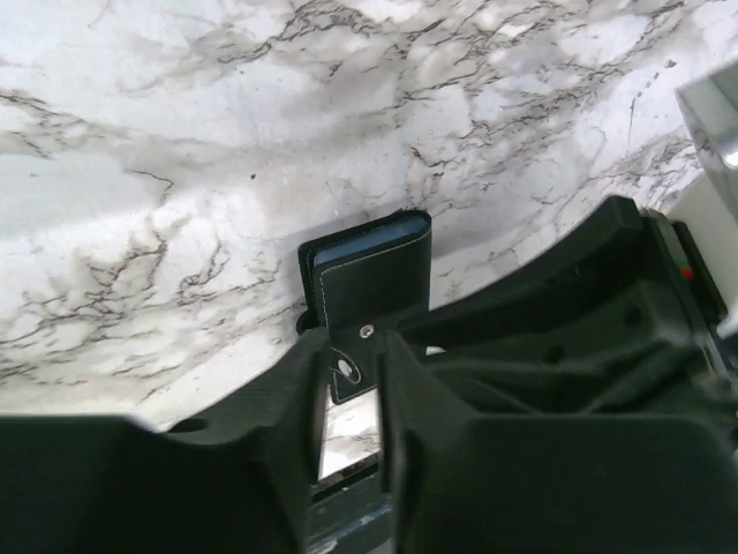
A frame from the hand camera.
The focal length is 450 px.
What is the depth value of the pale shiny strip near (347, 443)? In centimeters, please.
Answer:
Depth: 33.9 centimeters.
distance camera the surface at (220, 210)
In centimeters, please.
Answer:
19.8 centimeters.
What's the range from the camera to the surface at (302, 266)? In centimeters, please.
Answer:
The surface at (302, 266) sits about 23.3 centimeters away.
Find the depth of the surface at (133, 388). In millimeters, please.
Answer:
221 millimeters.
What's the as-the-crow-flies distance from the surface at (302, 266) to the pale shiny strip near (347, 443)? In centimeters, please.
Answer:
Straight line: 16.9 centimeters.
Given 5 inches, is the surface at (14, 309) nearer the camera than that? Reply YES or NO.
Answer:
NO
